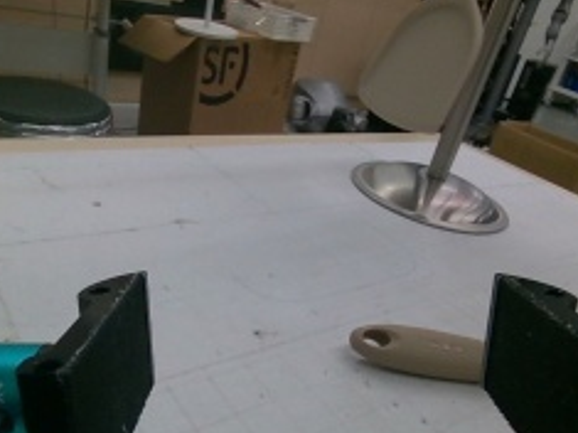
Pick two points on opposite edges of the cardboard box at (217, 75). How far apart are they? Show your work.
Actual size ≈ 54.1 cm
Endpoints: (143, 75), (291, 75)
Apparent size = 291 − 143 = 148 px
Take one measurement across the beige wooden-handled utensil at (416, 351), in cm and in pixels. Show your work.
Actual size ≈ 2.2 cm
Endpoints: (413, 372), (420, 328)
Apparent size = √((420 − 413)² + (372 − 328)²) = 45 px
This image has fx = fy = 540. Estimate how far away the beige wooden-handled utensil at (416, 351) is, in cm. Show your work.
Depth = focal length × actual size / apparent size = 540 × 2.2 / 45 = 26.4 cm
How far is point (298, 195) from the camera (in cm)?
43.5
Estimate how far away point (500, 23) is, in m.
0.41
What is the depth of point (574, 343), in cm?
7.9
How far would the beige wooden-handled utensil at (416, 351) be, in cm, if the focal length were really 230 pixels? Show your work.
Depth = focal length × actual size / apparent size = 230 × 2.2 / 45 = 11.2 cm
